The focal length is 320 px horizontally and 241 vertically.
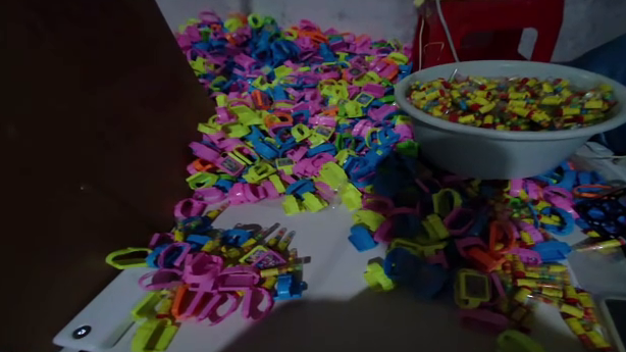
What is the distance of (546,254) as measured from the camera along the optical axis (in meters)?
0.414

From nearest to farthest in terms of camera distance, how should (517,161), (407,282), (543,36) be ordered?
(407,282)
(517,161)
(543,36)

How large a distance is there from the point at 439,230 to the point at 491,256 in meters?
0.085

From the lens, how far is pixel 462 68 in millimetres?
616

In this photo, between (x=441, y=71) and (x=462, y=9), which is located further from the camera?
(x=462, y=9)

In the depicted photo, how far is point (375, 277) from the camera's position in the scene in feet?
1.334

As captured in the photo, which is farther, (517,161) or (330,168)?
(330,168)

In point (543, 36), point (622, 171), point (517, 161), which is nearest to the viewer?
point (517, 161)

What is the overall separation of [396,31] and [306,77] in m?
0.464

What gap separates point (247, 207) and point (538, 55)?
747 mm

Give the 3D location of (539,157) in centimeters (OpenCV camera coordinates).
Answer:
(36.2, -4.2, 48.0)

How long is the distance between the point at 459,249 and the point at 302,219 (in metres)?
0.280

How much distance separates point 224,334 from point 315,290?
133mm

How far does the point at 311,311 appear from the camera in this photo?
41.0 centimetres

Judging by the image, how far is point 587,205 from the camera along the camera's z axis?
0.433m

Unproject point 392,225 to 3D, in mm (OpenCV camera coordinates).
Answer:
(126, 104, 491)

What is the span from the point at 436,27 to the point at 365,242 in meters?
0.618

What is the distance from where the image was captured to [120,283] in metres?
0.461

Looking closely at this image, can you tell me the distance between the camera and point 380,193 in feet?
1.830

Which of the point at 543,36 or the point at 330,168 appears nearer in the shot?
the point at 330,168

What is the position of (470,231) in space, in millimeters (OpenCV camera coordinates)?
(219, 101, 411)

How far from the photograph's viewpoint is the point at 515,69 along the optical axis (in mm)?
554

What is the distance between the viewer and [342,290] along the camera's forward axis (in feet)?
1.371
